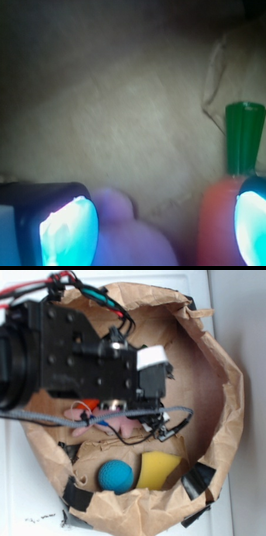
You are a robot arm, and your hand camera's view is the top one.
I'm about to grab the dark green stem at (x=245, y=137). How wide is it?
~0.7 inches.
Camera distance of the carrot at (x=219, y=218)?
~3.4 inches.
Looking at this picture, how long is the dark green stem at (x=245, y=137)?
~1.4 inches.
